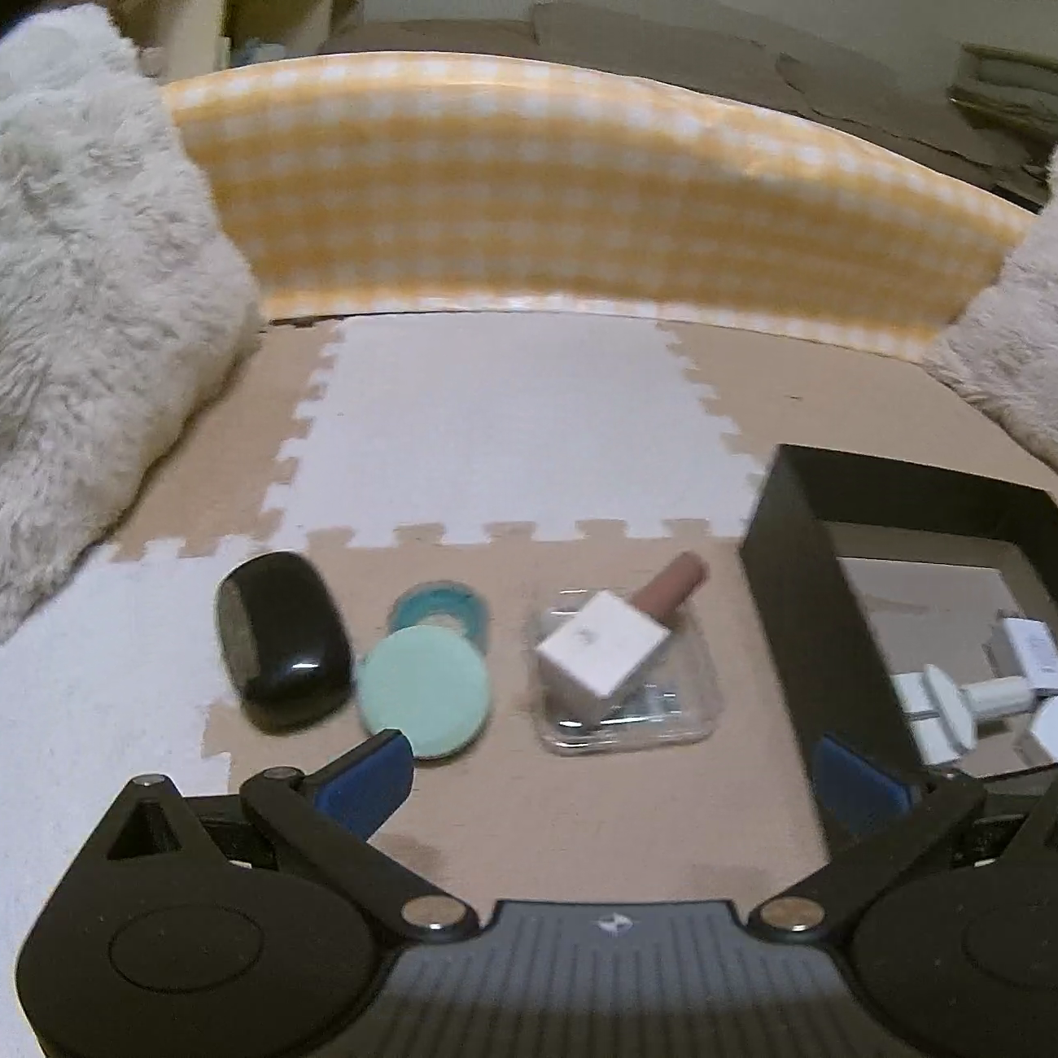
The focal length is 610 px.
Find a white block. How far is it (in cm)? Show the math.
Position in the image: (589, 662)
Edge pixels: (556, 695), (642, 613)
Apparent size = √((642 − 556)² + (695 − 613)²) = 119 px
Real size ≈ 4.4 cm
Depth = focal length × real size / apparent size = 610 × 4.4 / 119 = 22.6 cm
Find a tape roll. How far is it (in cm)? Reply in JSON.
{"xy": [444, 604], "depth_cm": 25.1}
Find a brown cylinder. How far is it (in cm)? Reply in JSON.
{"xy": [684, 574], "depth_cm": 24.7}
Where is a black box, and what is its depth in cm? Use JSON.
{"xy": [824, 648], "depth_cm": 22.1}
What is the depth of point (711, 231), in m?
0.450
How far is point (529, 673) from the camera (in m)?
0.245
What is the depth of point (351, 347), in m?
0.416
